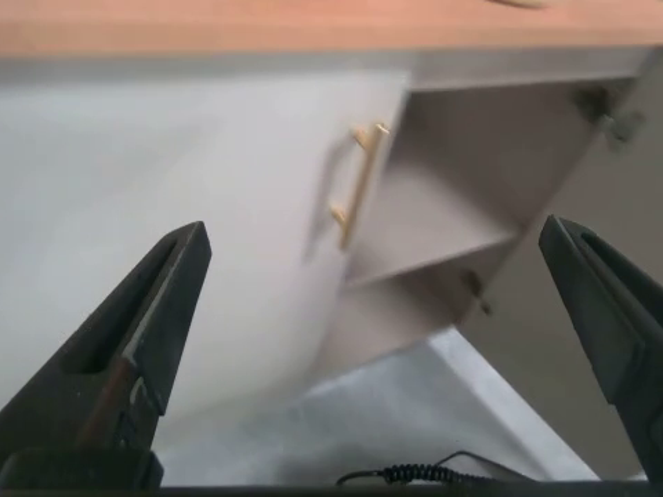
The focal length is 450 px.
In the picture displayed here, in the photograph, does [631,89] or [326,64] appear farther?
[631,89]

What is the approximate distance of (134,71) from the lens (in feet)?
0.837

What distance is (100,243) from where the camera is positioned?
328mm

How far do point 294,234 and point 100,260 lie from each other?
17.4cm

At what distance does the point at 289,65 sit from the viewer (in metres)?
0.299

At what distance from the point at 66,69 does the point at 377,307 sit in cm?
77.1

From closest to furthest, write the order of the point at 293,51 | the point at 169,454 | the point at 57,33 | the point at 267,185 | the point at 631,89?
the point at 57,33 < the point at 293,51 < the point at 267,185 < the point at 631,89 < the point at 169,454

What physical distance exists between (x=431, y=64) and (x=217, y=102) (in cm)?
18.0

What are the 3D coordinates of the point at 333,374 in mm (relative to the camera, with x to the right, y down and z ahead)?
(3, 232, 823)

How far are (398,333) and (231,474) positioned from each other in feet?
1.331

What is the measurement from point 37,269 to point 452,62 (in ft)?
1.167

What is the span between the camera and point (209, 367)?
557mm

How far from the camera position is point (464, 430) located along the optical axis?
94.3cm

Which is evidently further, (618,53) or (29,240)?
(618,53)

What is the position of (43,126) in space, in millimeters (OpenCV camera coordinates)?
(-160, -68, 253)

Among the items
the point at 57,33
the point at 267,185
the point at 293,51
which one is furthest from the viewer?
the point at 267,185

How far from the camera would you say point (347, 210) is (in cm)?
45.8

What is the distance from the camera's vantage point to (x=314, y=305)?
0.577 meters

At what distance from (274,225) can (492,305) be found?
58.4 cm

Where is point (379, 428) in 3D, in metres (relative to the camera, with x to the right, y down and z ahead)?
(0.096, 0.368, 0.910)

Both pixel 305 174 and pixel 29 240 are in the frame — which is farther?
pixel 305 174

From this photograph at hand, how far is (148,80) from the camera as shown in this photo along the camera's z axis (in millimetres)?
263

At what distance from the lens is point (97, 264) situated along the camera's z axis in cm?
34.2
